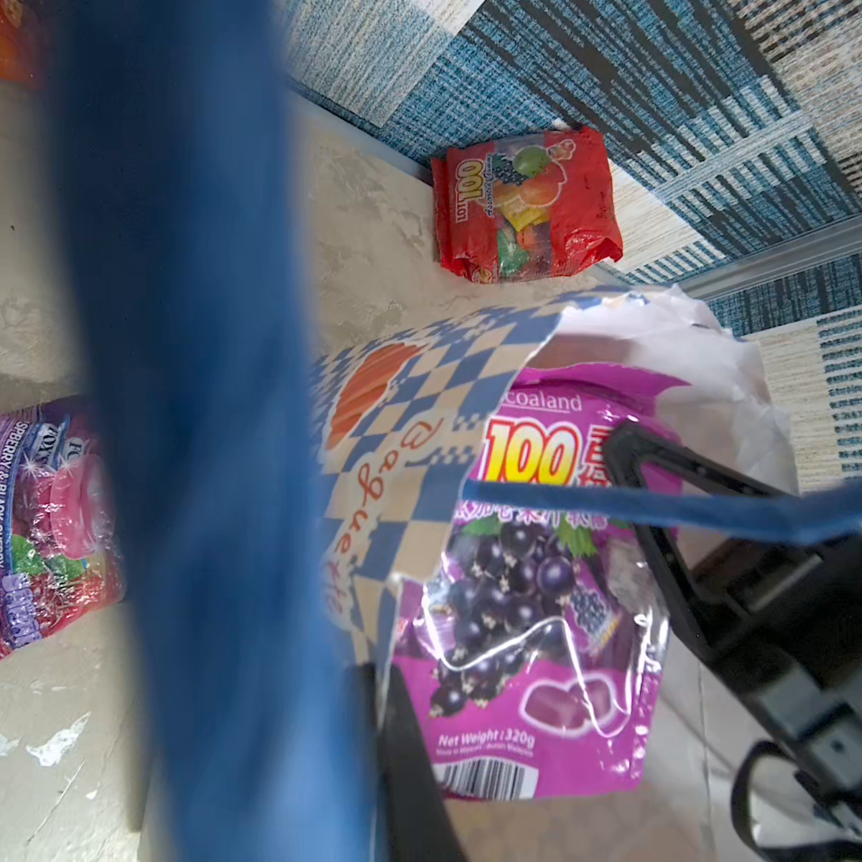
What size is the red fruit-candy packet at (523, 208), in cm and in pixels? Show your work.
Real size ≈ 17.3 cm
Edges: (434, 223), (613, 194)
Size in pixels = √((613 − 434)² + (223 − 194)²) = 181 px
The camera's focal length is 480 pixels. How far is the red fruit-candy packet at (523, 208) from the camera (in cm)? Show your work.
Distance = focal length × real size ÷ size in pixels = 480 × 17.3 ÷ 181 = 45.9 cm
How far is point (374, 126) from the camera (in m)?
0.501
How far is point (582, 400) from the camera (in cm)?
20.3
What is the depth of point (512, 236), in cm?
46.6
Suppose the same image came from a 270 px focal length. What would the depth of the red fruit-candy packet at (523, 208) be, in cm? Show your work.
Distance = focal length × real size ÷ size in pixels = 270 × 17.3 ÷ 181 = 25.8 cm
